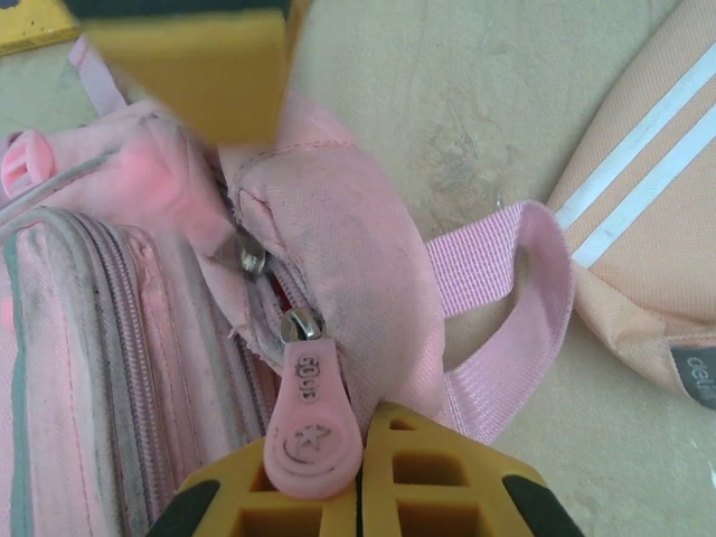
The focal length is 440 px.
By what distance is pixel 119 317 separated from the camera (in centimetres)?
12.6

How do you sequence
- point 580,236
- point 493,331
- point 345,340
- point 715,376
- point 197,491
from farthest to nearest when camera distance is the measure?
point 493,331, point 580,236, point 715,376, point 345,340, point 197,491

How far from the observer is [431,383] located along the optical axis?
102mm

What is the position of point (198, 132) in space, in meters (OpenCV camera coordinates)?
(-0.035, -0.030, 0.098)

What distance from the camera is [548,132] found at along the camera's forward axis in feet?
0.587

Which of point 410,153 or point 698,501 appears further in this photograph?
point 410,153

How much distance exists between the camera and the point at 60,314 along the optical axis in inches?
5.04

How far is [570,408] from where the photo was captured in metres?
0.164

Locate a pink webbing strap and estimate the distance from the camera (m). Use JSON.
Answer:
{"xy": [530, 338], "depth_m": 0.147}

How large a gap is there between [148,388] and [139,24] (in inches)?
3.64

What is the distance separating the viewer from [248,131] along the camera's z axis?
9.8 centimetres

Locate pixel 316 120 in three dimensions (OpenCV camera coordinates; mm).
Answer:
(-10, -39, 118)

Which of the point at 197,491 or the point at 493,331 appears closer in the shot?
the point at 197,491

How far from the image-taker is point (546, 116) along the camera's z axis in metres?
0.180

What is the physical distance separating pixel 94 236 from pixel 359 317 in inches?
3.72

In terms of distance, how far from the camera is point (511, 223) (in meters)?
0.131

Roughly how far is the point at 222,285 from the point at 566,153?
0.143m

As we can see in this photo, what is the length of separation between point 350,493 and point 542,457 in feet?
0.440
